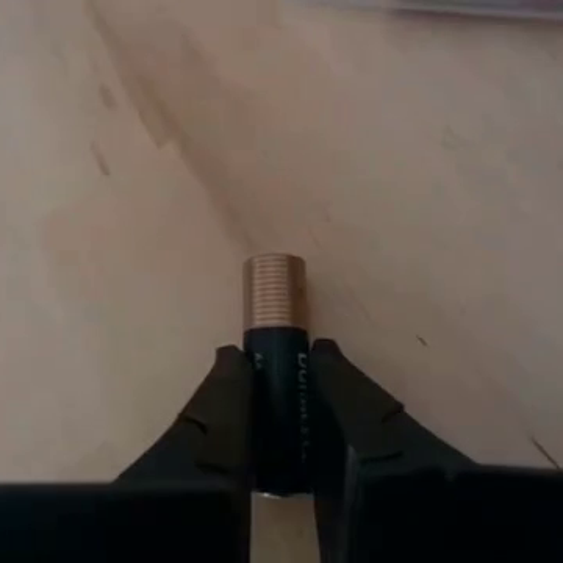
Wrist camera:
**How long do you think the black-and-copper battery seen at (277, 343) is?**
42 millimetres

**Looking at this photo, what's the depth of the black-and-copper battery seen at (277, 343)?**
89 millimetres

